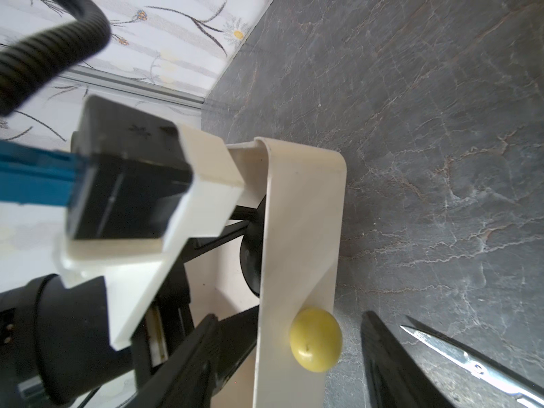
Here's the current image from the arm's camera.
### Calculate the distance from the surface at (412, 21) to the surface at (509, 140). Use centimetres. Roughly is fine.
11 cm.

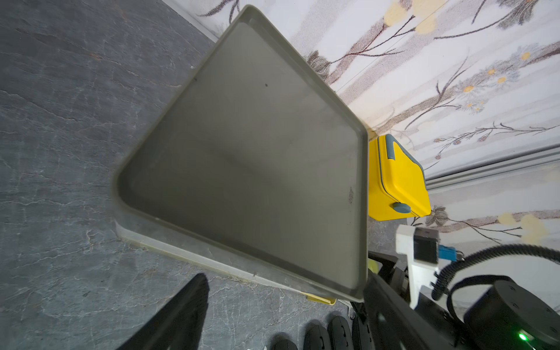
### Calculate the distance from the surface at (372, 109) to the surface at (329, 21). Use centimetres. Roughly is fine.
28 cm.

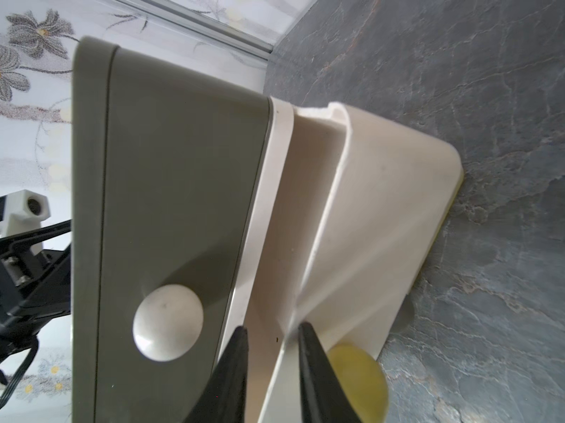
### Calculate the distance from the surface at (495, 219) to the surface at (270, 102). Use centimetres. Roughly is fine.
15 cm.

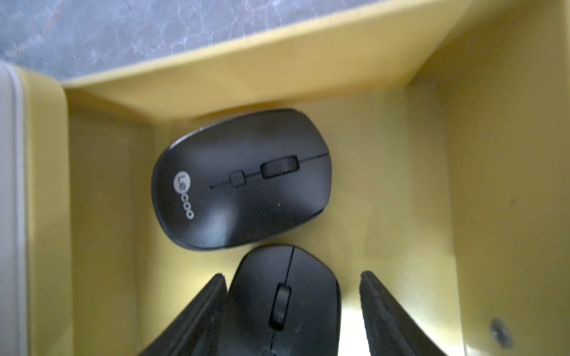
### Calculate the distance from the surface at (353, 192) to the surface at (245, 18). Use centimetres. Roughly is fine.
12 cm.

